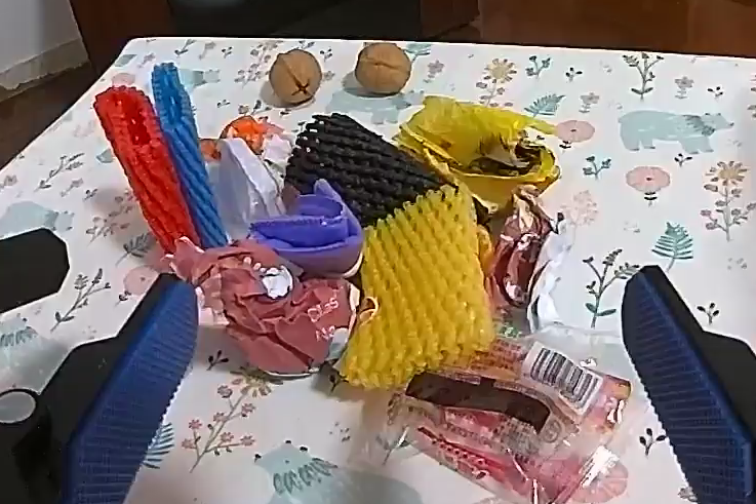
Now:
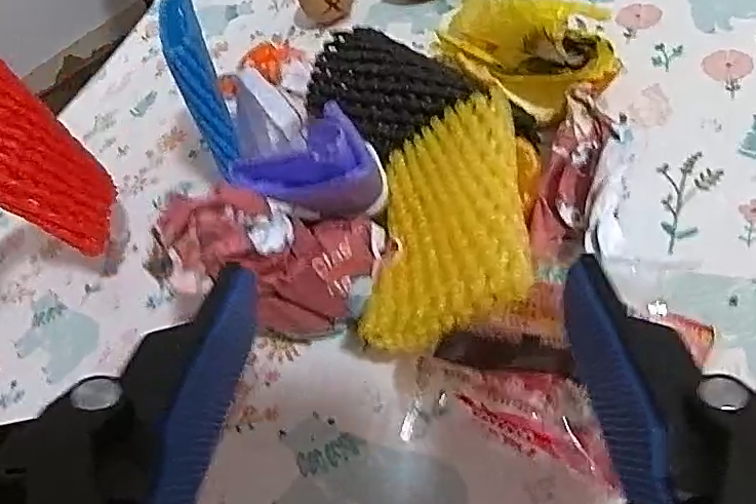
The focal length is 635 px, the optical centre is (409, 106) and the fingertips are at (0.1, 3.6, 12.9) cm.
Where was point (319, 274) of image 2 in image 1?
[312, 321]
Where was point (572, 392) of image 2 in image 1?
[516, 428]
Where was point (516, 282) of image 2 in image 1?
[481, 336]
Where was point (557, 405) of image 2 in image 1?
[503, 438]
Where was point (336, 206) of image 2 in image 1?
[325, 267]
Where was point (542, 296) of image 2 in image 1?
[499, 348]
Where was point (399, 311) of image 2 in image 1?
[378, 356]
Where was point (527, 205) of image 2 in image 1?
[483, 279]
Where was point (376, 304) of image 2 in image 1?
[356, 350]
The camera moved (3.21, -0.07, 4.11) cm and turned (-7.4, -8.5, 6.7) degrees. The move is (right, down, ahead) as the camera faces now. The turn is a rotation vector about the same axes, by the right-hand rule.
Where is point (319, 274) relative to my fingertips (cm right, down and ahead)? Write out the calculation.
Same point in image 1: (312, 321)
Lens distortion: small
Corrected for the turn = (312, 321) rotated by (7.4, 8.5, -6.7) degrees = (428, 235)
Disparity in x = 428 - 319 = 109 px
Pixels from centre = 428 - 409 = 19 px
Depth = (focal length · move right - pixels from centre · move ahead) / disparity = (635 · 3.21 - 19 · 4.11) / 109 = (2038.35 - 78.09) / 109 = 1960.26 / 109 = 18.0 cm
Right of the camera = (x - centre x) · depth / focal length = (319 - 409) · 18.0 / 635 = -2.6 cm
Down from the camera = (y - centre y) · depth / focal length = (274 - 106) · 18.0 / 635 = 4.8 cm
Offset = (right, down, depth) - fingertips = (-2.6, 4.8, 18.0) - (0.1, 3.6, 12.9) = (-2.7, 1.2, 5.1) cm
Is that point where the fingertips would close? no
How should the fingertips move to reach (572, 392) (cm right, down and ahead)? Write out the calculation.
Same point in image 1: (516, 428)
Lens distortion: too large to triangulate
Estimated depth ≈ 15.7 cm
Right of the camera ≈ 4.5 cm
Down from the camera ≈ 7.8 cm
Offset = (right, down, depth) - fingertips = (4.5, 7.8, 15.7) - (0.1, 3.6, 12.9) = (4.4, 4.2, 2.8) cm
Is that point where the fingertips would close? no
